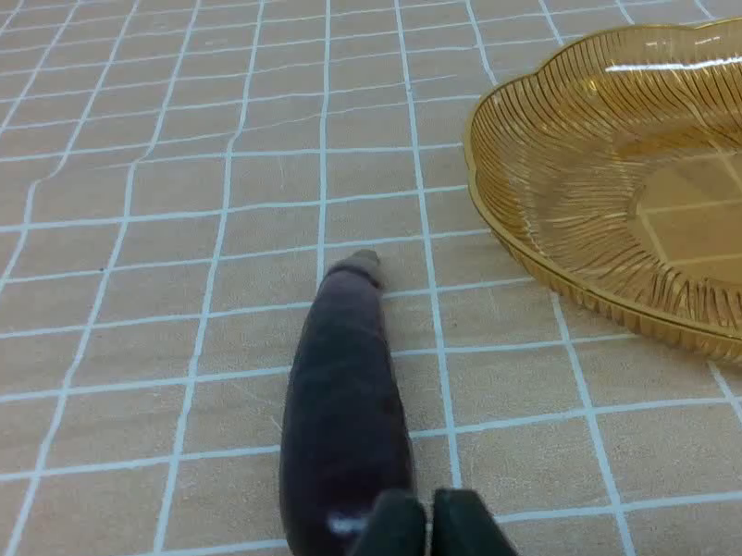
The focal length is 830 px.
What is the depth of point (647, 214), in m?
0.362
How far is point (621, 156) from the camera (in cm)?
39.1
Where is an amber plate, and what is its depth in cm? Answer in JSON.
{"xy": [732, 167], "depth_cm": 38.2}
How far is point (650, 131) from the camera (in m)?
0.398
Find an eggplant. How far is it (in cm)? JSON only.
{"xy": [345, 433], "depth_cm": 23.8}
